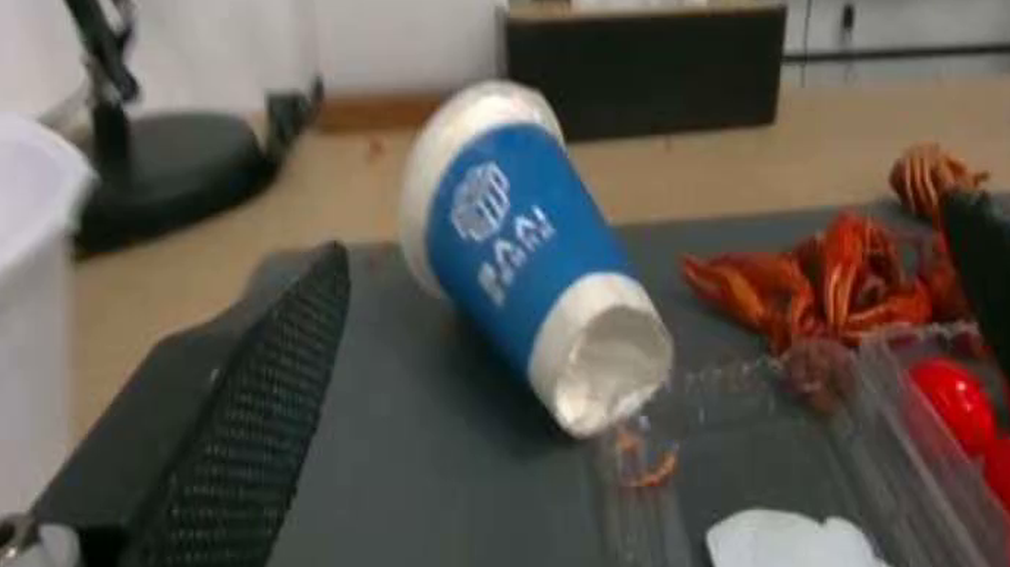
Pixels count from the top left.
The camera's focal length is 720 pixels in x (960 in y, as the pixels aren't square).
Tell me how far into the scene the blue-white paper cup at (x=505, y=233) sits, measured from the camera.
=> 29.2 cm
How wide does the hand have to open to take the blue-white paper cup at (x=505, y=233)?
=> 7.1 cm
